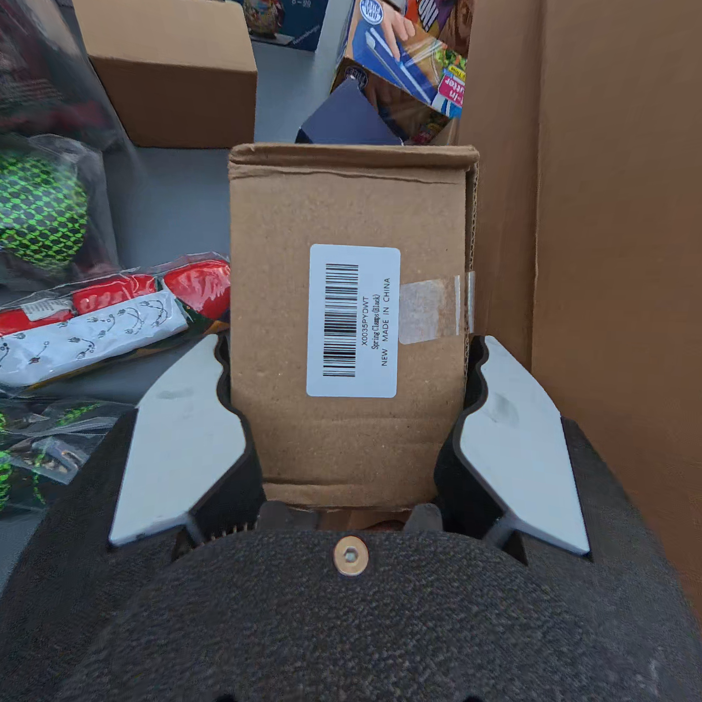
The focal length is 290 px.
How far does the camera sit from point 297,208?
97 millimetres

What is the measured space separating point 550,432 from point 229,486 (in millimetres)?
82

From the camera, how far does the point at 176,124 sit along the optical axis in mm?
218

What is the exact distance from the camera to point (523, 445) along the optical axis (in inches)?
2.93

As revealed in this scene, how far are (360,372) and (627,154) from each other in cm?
10.6

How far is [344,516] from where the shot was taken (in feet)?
0.743

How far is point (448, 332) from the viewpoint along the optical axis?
10.3 centimetres

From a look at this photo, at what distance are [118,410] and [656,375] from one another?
25.6cm

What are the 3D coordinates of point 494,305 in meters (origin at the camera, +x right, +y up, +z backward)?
(0.068, 0.022, -0.138)

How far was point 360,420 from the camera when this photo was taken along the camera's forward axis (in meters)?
0.104

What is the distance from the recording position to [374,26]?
23.7 cm

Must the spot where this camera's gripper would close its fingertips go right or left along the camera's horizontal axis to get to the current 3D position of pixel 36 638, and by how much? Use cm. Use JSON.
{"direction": "left", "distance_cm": 4.6}

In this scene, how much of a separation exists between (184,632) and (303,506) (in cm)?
6.6

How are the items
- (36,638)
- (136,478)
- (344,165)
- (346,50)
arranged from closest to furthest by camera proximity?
(36,638)
(136,478)
(344,165)
(346,50)

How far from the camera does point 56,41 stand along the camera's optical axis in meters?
0.143

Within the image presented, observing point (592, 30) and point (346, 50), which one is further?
point (346, 50)

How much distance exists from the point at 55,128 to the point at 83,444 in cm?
18.6

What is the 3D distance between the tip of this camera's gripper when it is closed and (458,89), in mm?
277

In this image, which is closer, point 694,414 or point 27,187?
point 694,414

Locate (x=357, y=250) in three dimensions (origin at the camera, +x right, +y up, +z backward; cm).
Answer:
(0.2, 3.4, -9.8)

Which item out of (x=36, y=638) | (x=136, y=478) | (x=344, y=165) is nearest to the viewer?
(x=36, y=638)

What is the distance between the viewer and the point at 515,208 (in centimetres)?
13.4

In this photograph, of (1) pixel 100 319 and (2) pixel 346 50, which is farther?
(2) pixel 346 50

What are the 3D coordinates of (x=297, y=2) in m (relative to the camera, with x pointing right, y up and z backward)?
(-0.043, 0.282, -0.238)

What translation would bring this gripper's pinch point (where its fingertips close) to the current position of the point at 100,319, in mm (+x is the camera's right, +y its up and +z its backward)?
(-154, 11, -38)

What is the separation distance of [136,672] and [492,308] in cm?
15.1

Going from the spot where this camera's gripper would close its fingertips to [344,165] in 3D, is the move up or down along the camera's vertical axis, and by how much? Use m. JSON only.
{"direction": "up", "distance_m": 0.051}
